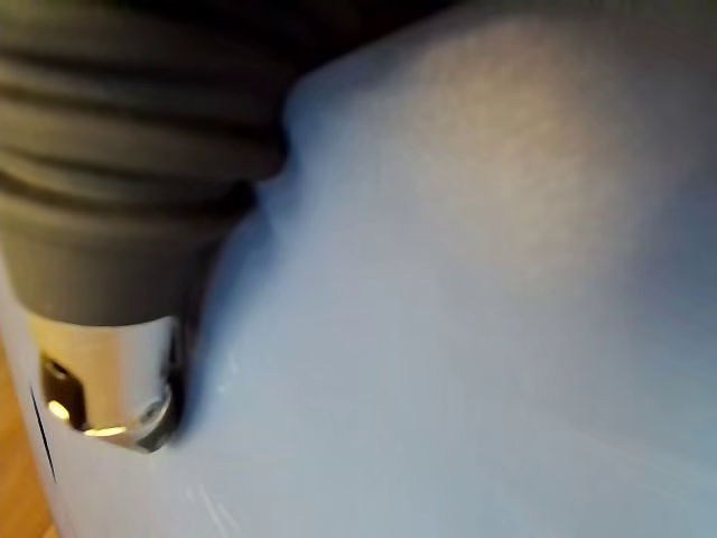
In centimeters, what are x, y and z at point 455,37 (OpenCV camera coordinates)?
(2.8, -6.4, 8.8)

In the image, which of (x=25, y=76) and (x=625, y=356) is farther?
(x=625, y=356)

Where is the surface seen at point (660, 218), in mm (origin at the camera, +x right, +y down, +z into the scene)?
(84, -17, 90)

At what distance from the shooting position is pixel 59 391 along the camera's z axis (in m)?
0.14

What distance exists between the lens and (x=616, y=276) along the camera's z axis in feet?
0.32

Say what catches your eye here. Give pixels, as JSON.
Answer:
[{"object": "folder", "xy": [472, 314]}]

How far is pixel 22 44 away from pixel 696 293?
178mm

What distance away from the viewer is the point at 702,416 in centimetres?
10.3

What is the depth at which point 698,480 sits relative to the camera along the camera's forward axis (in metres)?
0.11

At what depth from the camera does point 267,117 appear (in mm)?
103

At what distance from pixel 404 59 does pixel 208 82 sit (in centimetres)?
5.4

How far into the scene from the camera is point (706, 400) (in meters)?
0.10

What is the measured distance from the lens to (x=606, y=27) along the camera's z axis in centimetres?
8.1

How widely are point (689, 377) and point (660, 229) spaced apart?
4.9cm

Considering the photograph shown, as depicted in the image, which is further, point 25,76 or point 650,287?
point 650,287

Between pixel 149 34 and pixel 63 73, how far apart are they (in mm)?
21

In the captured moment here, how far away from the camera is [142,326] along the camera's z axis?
128 mm
